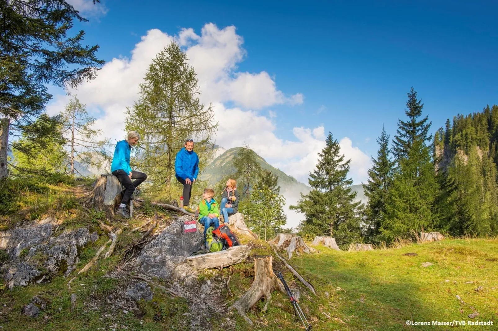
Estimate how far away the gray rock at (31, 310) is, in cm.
440.2
